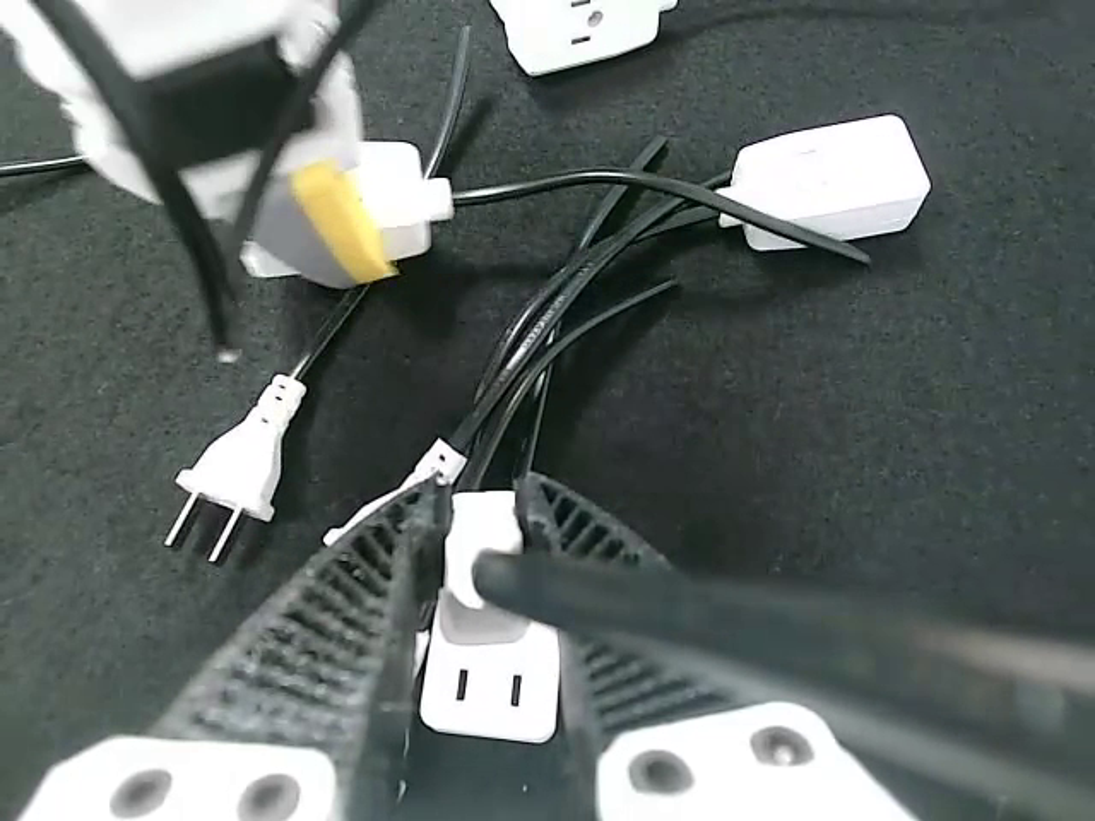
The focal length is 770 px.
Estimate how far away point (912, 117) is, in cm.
24.8
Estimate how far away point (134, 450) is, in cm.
21.4
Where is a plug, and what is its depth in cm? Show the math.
Location: (236, 471)
Opposite edges: (200, 456), (279, 477)
Span in the image = √((279 − 200)² + (477 − 456)²) = 82 px
True span ≈ 2.0 cm
Depth = focal length × true span / span in the image = 770 × 2.0 / 82 = 18.8 cm
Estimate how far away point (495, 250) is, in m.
0.23
